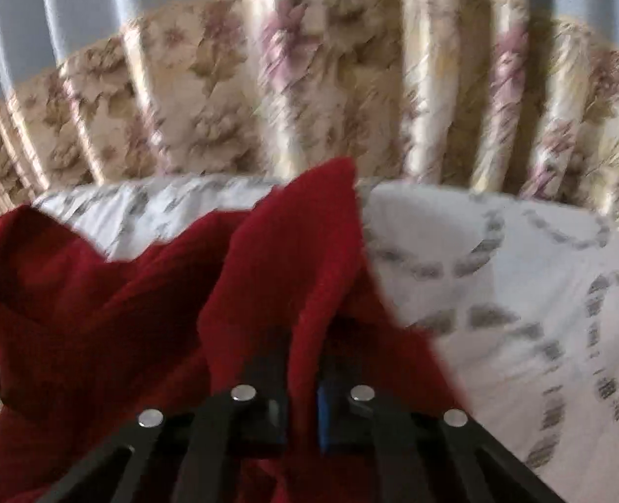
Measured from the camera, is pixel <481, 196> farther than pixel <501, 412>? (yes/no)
yes

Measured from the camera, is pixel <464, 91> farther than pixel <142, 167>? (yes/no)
no

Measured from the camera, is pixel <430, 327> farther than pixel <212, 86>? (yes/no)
no

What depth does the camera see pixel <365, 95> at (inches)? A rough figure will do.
18 inches

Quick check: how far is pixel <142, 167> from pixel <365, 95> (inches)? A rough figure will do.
20 inches

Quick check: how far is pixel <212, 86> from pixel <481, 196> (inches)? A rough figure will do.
17 inches

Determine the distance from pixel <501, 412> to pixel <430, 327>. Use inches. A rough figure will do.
3 inches

